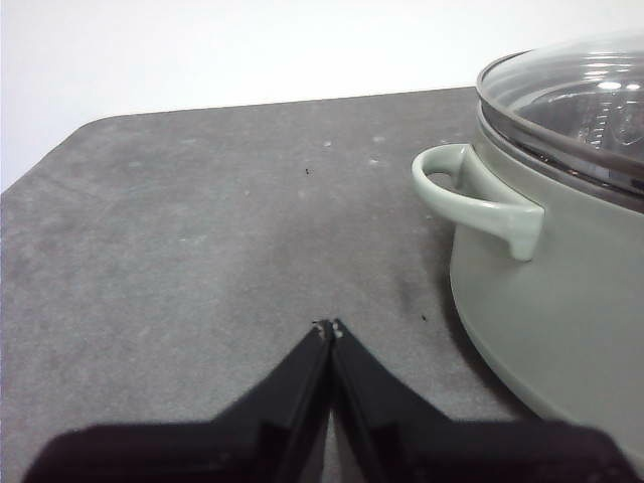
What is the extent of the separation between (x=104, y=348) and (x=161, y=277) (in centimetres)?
7.7

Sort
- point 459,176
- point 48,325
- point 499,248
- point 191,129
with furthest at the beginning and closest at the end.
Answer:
1. point 191,129
2. point 48,325
3. point 459,176
4. point 499,248

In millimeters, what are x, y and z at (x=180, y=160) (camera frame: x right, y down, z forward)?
(-186, -102, 571)

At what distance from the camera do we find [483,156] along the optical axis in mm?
214

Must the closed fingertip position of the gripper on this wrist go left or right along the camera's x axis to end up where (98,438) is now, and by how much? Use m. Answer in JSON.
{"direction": "left", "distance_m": 0.028}

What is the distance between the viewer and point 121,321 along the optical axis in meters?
0.325

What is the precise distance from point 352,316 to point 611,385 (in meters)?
0.166

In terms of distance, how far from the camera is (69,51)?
691 millimetres

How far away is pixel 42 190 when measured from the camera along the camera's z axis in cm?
52.2

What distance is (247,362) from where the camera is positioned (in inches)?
11.23

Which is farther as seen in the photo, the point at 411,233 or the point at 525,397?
the point at 411,233

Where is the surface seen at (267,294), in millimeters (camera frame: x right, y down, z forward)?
(-47, 39, 340)

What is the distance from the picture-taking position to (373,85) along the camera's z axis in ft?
2.460

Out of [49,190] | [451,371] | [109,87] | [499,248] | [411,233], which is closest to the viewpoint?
[499,248]

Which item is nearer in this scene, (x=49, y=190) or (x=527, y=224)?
(x=527, y=224)

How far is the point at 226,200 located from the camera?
0.472 metres

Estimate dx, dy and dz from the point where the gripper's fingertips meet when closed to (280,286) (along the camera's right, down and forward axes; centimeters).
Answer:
(-3.8, 0.7, 21.5)

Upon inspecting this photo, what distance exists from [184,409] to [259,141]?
1.379 ft

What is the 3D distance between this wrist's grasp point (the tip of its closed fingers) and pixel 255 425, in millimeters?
76

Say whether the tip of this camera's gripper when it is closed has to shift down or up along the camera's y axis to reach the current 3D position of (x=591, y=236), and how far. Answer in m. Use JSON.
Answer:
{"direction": "up", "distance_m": 0.029}

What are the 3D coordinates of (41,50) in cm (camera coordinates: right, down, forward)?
(-43.3, -28.8, 68.8)

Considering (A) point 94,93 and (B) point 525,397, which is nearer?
(B) point 525,397

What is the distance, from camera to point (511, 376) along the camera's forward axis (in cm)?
22.4

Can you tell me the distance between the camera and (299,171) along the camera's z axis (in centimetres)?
52.1

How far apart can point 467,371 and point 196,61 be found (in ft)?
2.085

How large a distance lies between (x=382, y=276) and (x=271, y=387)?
26.4cm

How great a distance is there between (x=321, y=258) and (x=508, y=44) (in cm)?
56.5
